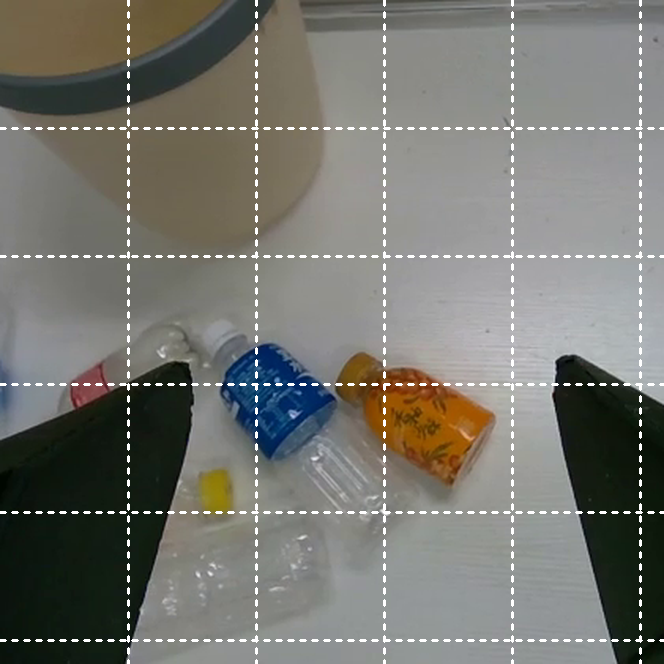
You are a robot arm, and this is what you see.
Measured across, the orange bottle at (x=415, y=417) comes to 5.9 centimeters.
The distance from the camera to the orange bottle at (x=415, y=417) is 44.1 centimeters.
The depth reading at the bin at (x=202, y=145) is 41.6 centimeters.
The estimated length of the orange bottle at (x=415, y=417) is 11.5 centimeters.
